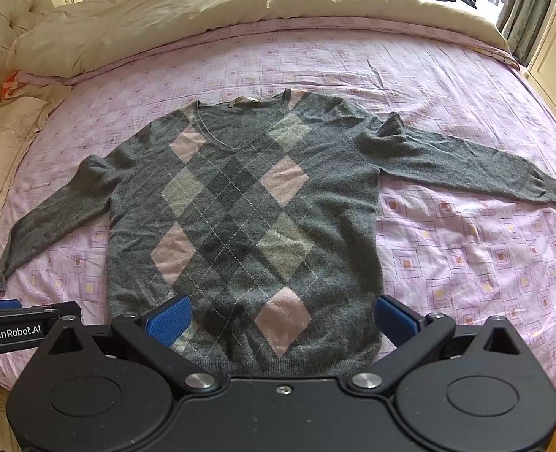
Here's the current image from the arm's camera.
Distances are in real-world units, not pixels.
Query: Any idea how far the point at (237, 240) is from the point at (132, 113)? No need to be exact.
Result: about 0.40m
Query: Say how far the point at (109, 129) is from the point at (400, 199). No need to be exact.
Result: about 0.57m
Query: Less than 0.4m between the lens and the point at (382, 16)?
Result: nope
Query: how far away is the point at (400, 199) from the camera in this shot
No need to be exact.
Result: about 0.37m
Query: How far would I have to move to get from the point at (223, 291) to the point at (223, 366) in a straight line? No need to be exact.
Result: about 0.09m
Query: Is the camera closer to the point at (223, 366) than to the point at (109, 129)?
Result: yep
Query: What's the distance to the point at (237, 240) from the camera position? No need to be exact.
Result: about 0.36m
